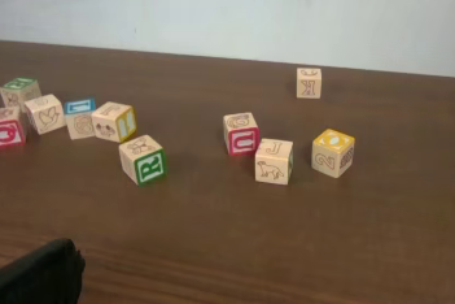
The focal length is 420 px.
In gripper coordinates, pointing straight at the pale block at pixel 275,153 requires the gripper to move down.
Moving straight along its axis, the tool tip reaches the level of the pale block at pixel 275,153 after 10.0 inches.
